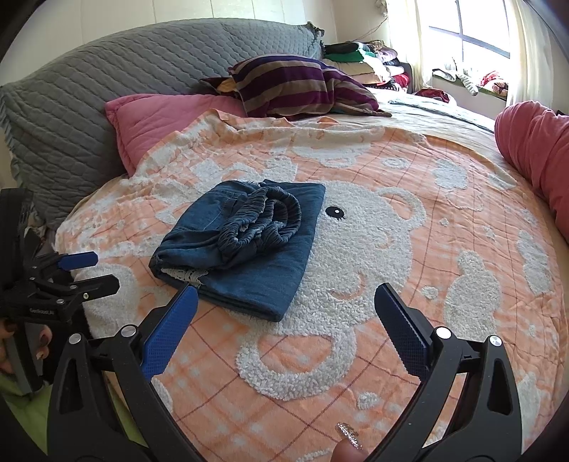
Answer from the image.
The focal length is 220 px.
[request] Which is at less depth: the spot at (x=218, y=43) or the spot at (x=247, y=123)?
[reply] the spot at (x=247, y=123)
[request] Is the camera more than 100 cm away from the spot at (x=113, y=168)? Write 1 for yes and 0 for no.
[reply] 0
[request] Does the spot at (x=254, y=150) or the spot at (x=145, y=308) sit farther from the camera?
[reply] the spot at (x=254, y=150)
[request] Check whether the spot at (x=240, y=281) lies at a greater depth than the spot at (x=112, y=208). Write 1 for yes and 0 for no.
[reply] 0
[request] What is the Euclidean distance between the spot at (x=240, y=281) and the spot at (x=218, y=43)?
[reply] around 111 cm
